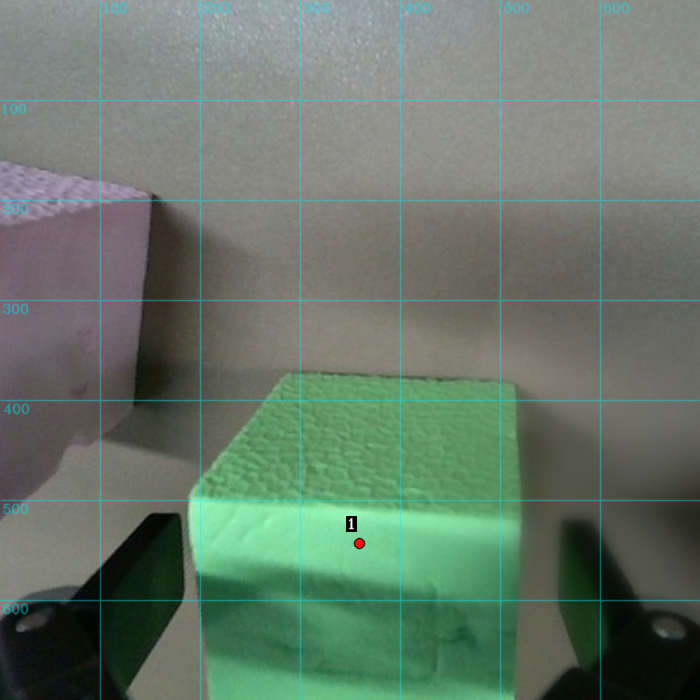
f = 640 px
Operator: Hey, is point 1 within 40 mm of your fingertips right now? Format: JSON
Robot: {"result": false}
